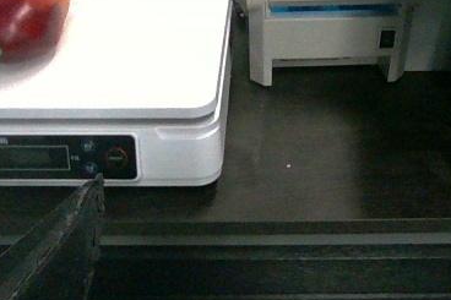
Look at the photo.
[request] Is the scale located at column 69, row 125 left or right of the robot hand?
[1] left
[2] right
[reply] [1]
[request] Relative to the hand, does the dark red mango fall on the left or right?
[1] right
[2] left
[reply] [2]
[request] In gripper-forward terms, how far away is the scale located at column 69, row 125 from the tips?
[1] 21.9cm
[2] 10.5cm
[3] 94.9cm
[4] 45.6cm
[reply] [1]
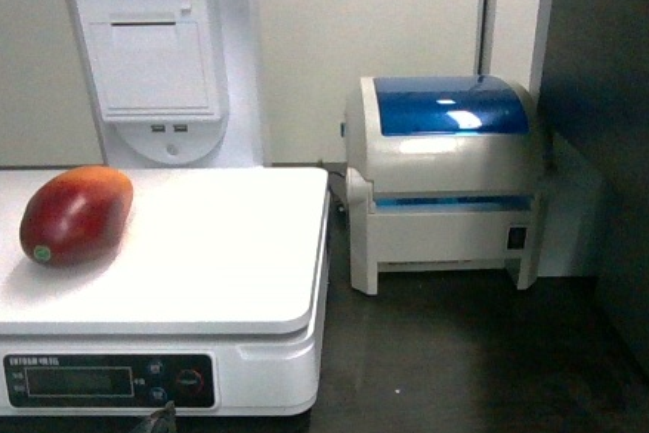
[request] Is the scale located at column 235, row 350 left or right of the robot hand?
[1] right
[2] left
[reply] [2]
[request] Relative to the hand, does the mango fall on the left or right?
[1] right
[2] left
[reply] [2]
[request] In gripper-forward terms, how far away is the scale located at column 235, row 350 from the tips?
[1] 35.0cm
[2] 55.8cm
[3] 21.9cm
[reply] [3]
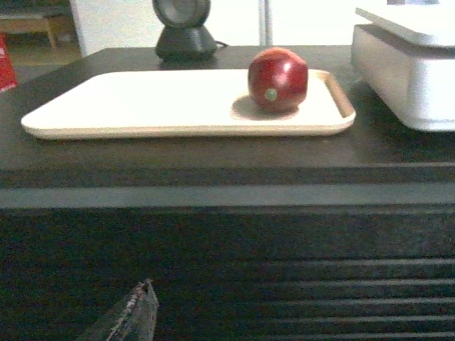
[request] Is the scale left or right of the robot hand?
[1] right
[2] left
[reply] [1]
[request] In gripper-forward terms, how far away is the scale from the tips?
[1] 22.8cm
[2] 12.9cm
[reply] [1]
